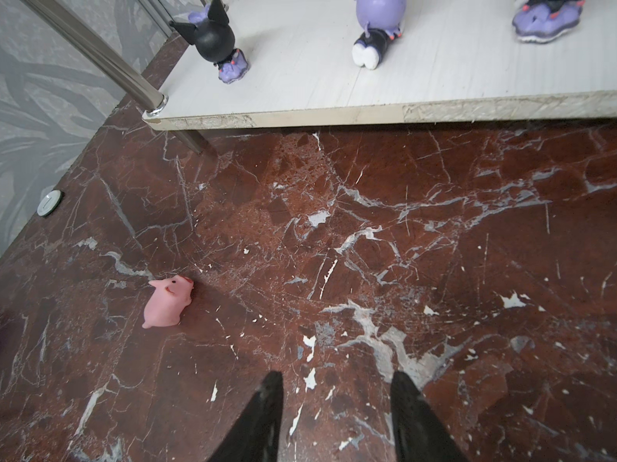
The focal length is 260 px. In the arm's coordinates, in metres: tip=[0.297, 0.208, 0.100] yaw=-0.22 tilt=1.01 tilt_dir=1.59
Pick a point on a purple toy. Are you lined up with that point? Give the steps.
Purple toy: pixel (380, 15)
Going straight down, the gripper lands at: (384, 387)
Error right in the image: about 0.033 m
Error up in the image: about 0.210 m
Image right, in the arm's axes = (cos(yaw), sin(yaw)) = (cos(-0.22), sin(-0.22)) = (0.976, -0.218)
Image up, in the arm's axes = (-sin(yaw), cos(yaw)) = (0.218, 0.976)
Move = error right * image right + error up * image up = 0.033 * (0.976, -0.218) + 0.210 * (0.218, 0.976) = (0.078, 0.198) m
Target = tip + move = (0.297, 0.208) + (0.078, 0.198) = (0.375, 0.406) m
Length of the move = sqrt(0.078^2 + 0.198^2) = 0.213 m
Lined up (within 0.02 m)? 0.213 >= 0.02, so no
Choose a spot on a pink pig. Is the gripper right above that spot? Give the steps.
Pink pig: pixel (168, 302)
Going straight down, the gripper lands at: (384, 387)
Error right in the image: about -0.182 m
Error up in the image: about 0.060 m
Image right, in the arm's axes = (cos(yaw), sin(yaw)) = (cos(-0.22), sin(-0.22)) = (0.976, -0.218)
Image up, in the arm's axes = (-sin(yaw), cos(yaw)) = (0.218, 0.976)
Move = error right * image right + error up * image up = -0.182 * (0.976, -0.218) + 0.060 * (0.218, 0.976) = (-0.165, 0.098) m
Target = tip + move = (0.297, 0.208) + (-0.165, 0.098) = (0.132, 0.306) m
Length of the move = sqrt((-0.165)^2 + 0.098^2) = 0.192 m
Lined up (within 0.02 m)? 0.192 >= 0.02, so no
